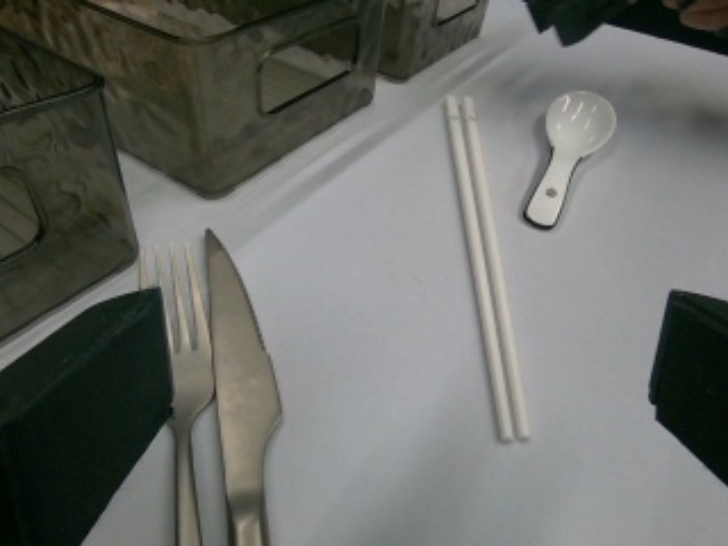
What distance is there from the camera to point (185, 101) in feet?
0.686

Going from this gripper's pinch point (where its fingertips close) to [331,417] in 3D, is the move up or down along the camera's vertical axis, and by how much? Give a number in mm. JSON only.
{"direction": "down", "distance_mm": 42}

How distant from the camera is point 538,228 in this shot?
0.838 ft

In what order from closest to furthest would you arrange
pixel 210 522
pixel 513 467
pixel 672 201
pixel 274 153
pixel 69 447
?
pixel 69 447
pixel 210 522
pixel 513 467
pixel 274 153
pixel 672 201

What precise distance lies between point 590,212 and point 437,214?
88mm

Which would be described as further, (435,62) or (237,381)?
(435,62)

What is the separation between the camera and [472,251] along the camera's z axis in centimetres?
23.7

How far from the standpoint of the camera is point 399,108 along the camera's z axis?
1.076 feet

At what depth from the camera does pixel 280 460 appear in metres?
0.158

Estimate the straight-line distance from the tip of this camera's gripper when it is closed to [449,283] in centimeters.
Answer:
11.1

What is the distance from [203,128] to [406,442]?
0.155 meters

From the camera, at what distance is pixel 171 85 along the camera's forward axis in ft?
0.681

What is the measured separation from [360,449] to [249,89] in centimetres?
16.2

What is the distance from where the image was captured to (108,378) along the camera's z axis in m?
0.068

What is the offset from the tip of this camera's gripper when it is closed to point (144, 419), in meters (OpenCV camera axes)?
(-0.044, 0.015, -0.036)

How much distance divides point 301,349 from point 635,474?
125mm

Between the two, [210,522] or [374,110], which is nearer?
[210,522]

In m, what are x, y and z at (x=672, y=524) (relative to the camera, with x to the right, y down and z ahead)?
(0.099, 0.081, 0.157)

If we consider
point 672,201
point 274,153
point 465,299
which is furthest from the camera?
point 672,201

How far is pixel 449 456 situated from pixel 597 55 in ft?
1.337

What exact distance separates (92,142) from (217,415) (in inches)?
4.00

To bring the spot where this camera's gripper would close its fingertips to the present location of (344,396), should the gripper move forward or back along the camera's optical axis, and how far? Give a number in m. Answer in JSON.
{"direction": "forward", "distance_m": 0.063}

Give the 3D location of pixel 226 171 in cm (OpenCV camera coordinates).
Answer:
(-6.6, -4.9, 23.8)

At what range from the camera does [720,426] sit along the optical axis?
0.239 feet

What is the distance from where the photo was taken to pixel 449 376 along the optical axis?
0.187 metres

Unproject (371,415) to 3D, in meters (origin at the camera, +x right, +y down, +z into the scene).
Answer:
(0.003, 0.050, 0.173)

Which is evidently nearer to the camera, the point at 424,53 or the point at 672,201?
the point at 672,201
